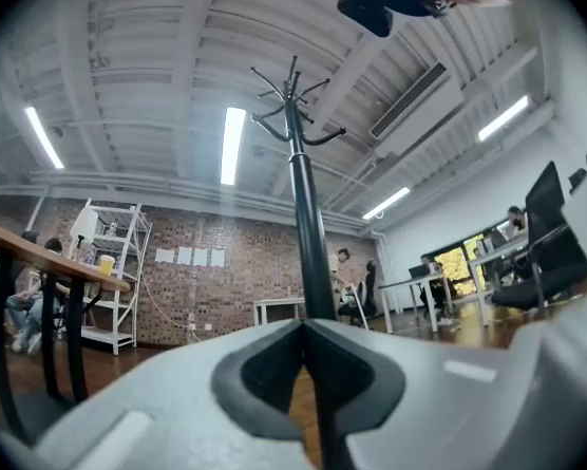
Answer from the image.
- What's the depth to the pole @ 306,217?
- 0.26 meters
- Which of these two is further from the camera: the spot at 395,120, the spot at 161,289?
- The spot at 161,289
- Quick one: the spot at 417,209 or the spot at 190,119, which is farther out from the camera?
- The spot at 417,209
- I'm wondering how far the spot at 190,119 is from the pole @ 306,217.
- 2.33 meters
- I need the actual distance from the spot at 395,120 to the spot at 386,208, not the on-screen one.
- 2.27 meters
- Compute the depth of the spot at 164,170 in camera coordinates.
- 2.16 meters
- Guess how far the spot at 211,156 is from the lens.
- 2.11 meters
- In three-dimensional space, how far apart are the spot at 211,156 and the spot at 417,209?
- 4.31 meters
